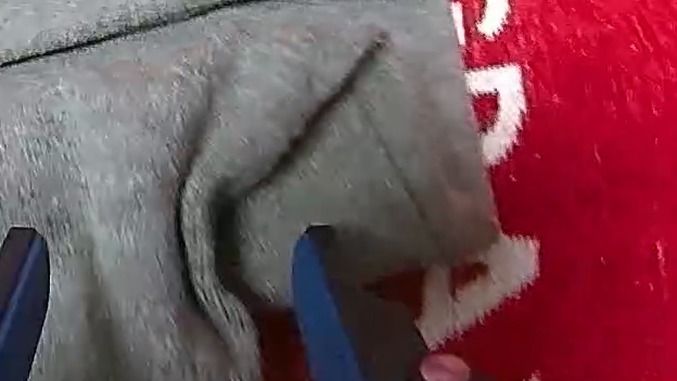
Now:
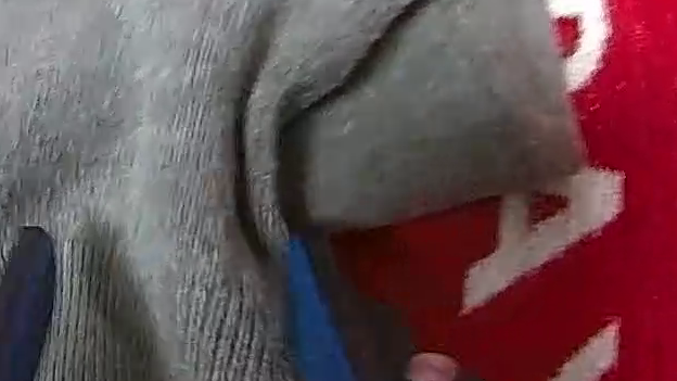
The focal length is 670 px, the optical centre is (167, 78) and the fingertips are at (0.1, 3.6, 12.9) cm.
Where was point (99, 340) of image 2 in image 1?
out of view
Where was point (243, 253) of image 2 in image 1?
[195, 333]
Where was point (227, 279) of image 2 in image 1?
[181, 360]
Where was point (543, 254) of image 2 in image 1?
[465, 318]
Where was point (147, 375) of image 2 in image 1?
out of view
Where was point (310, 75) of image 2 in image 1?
[238, 169]
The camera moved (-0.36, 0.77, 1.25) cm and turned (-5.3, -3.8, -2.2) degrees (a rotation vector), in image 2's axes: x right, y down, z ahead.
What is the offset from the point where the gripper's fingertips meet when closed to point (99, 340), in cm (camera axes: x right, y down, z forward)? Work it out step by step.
Same point in image 1: out of view, so can't triangulate
Estimated depth: about 13.2 cm
Right of the camera: about -1.4 cm
Down from the camera: about 5.5 cm
From the fingertips = (right, down, depth) - fingertips = (-1.4, 5.5, 13.2) - (0.1, 3.6, 12.9) = (-1.5, 1.9, 0.3) cm
Between the fingers? no
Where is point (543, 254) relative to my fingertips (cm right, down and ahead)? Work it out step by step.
Same point in image 1: (465, 318)
Lens distortion: too large to triangulate
Estimated depth: about 11.7 cm
Right of the camera: about 7.6 cm
Down from the camera: about 3.6 cm
From the fingertips = (right, down, depth) - fingertips = (7.6, 3.6, 11.7) - (0.1, 3.6, 12.9) = (7.5, 0.0, -1.2) cm
Between the fingers? no
